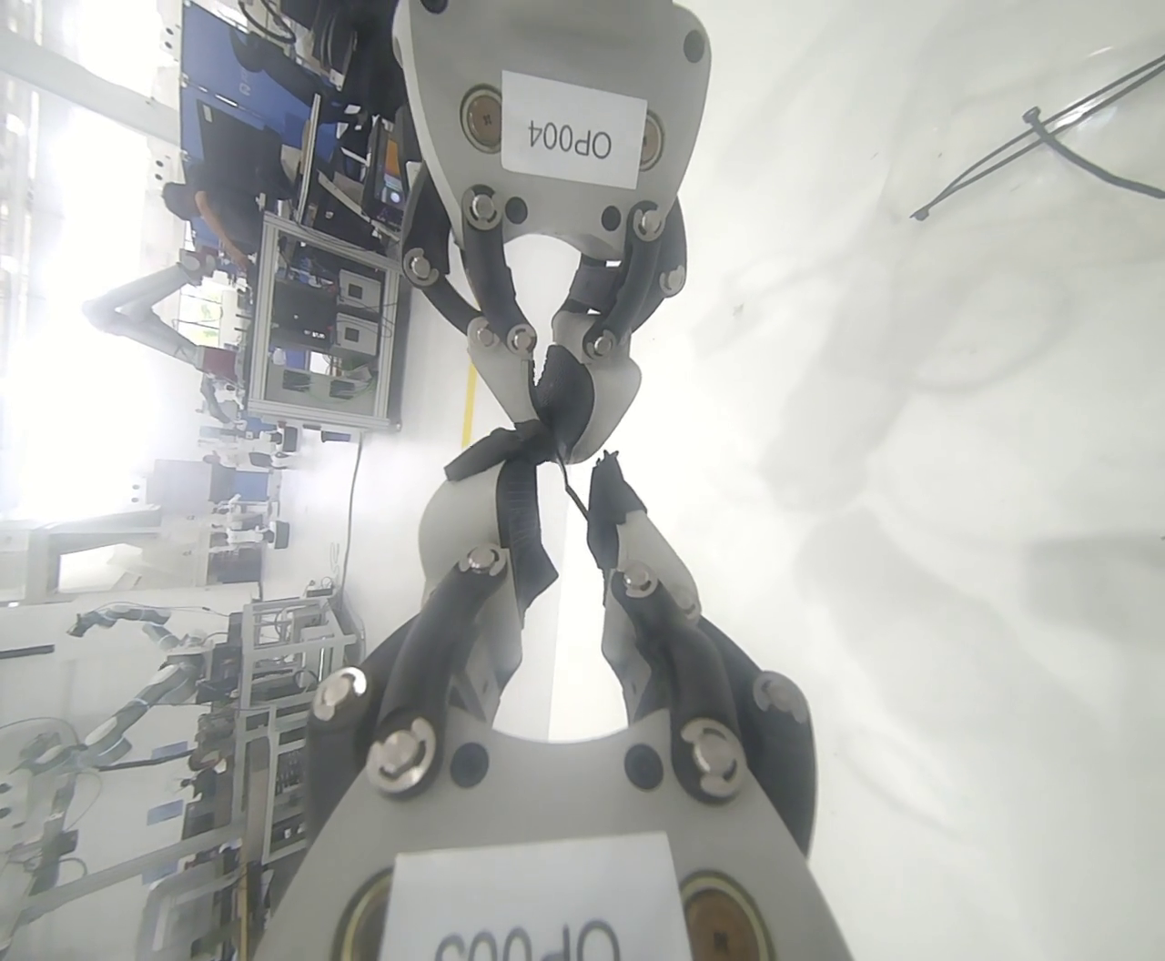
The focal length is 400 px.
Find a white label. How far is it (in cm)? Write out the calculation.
Position in the image: (564, 131)
Edges: (503, 120), (642, 141)
Apparent size = √((642 − 503)² + (141 − 120)²) = 141 px
Real size ≈ 3.5 cm
Depth = focal length × real size ÷ apparent size = 400 × 3.5 ÷ 141 = 9.9 cm
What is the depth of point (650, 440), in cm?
36.6
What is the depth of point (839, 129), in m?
0.260
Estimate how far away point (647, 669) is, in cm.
7.9
